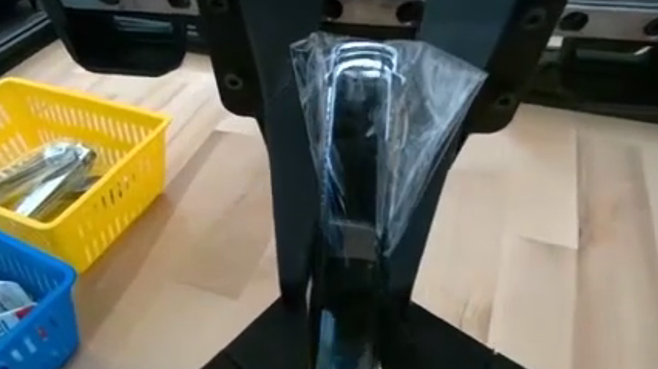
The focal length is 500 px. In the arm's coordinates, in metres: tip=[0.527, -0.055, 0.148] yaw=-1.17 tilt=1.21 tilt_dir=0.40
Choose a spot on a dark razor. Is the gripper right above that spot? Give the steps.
Dark razor: pixel (345, 179)
Spot straight below the gripper: (345, 317)
Error right in the image ≈ -0.002 m
Error up in the image ≈ 0.003 m
Image right, in the arm's axes = (cos(yaw), sin(yaw)) = (cos(-1.17), sin(-1.17)) = (0.390, -0.921)
Image up, in the arm's axes = (-sin(yaw), cos(yaw)) = (0.921, 0.390)
Move = error right × image right + error up × image up = -0.002 × (0.390, -0.921) + 0.003 × (0.921, 0.390) = (0.002, 0.003) m
New position = tip + move = (0.527, -0.055) + (0.002, 0.003) = (0.529, -0.052) m
Length of the move = √(0.002² + 0.003²) = 0.004 m
Lined up (within 0.02 m)? 0.004 < 0.02, so yes
